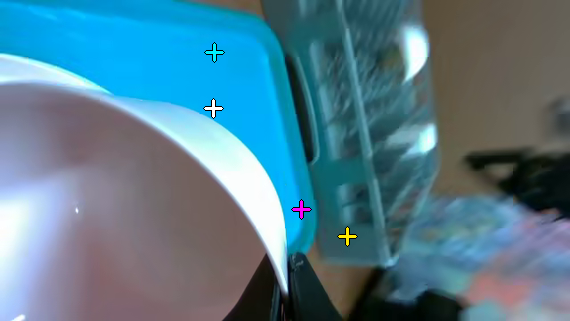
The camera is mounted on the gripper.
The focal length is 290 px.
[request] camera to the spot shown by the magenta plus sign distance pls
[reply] 41.9 centimetres
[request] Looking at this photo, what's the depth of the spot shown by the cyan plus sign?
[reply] 30.6 centimetres
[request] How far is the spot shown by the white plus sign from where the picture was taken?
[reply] 30.1 centimetres
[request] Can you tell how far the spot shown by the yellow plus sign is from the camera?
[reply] 41.5 centimetres
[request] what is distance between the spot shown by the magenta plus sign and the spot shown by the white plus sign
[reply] 19.8 centimetres
